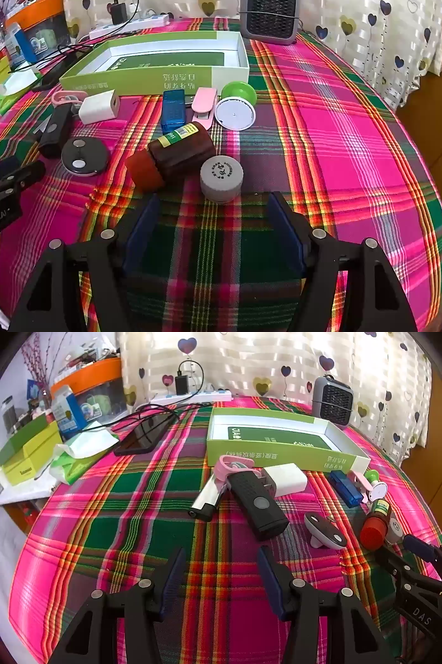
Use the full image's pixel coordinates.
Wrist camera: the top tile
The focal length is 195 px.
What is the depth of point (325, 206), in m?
0.116
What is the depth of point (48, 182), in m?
0.127
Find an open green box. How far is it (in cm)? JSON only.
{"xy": [137, 79], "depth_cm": 19.1}
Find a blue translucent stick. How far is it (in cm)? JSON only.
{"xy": [174, 115], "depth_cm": 16.1}
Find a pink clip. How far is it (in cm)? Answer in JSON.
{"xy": [202, 109], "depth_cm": 15.4}
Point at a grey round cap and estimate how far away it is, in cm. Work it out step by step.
Position in the image: (221, 178)
Edges: (220, 202), (222, 155)
Span in pixels = sqrt((222 - 220)^2 + (202 - 155)^2) = 47 px
Physical span: about 3.0 cm
Depth = focal length * physical span / span in pixels = 195 * 3.0 / 47 = 12.4 cm
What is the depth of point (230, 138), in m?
0.162
